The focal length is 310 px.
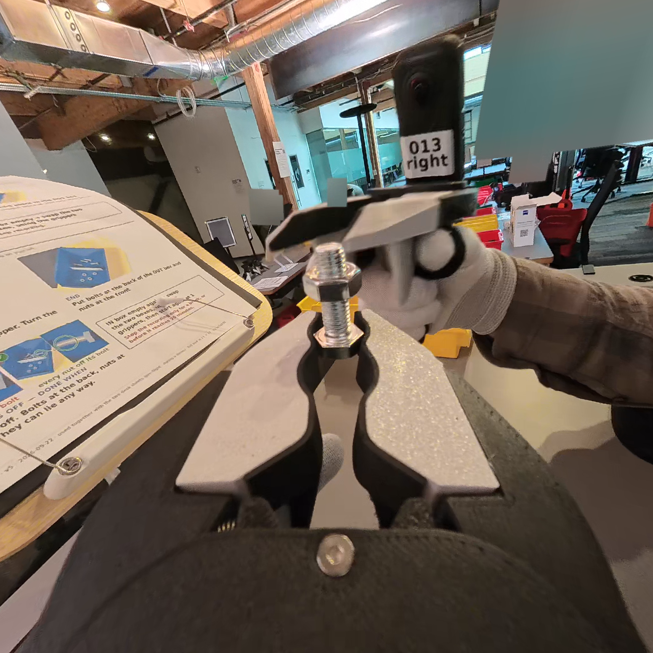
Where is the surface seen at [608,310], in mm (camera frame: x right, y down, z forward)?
(222, -12, 233)

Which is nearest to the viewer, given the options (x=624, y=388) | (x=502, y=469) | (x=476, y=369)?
(x=502, y=469)

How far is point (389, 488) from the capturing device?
0.218 ft

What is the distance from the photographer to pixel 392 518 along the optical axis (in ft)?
0.906

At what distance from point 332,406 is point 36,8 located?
11.938 feet

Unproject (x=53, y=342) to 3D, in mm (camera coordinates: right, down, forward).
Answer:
(-222, 14, 260)

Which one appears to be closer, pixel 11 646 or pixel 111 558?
pixel 111 558

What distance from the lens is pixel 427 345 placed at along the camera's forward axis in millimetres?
488

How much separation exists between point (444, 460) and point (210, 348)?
273 millimetres

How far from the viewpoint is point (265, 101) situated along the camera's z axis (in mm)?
4132

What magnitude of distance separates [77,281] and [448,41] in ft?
1.158

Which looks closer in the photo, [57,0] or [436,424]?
[436,424]

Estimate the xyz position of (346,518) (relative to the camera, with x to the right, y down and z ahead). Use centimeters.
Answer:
(2.1, 19.4, 29.8)

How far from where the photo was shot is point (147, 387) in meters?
0.266

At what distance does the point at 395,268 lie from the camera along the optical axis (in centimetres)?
16.5

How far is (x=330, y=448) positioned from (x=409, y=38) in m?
4.534

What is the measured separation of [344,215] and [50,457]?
24.9 cm

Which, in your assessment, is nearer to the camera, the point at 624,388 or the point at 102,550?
the point at 102,550

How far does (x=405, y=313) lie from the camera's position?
0.743 ft

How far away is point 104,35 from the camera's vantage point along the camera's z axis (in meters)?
2.739

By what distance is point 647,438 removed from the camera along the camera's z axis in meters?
0.277

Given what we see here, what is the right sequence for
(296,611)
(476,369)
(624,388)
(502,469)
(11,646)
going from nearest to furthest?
(296,611), (502,469), (624,388), (11,646), (476,369)
